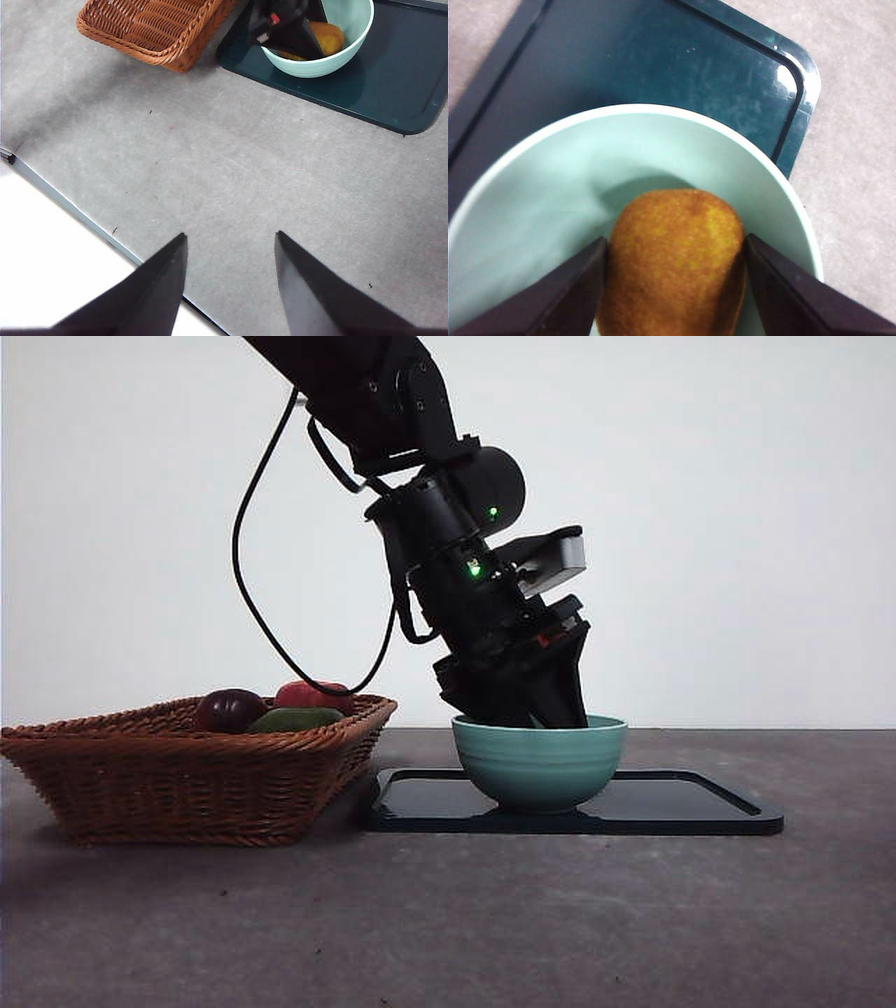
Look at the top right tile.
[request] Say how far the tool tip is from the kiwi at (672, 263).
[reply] around 0.022 m
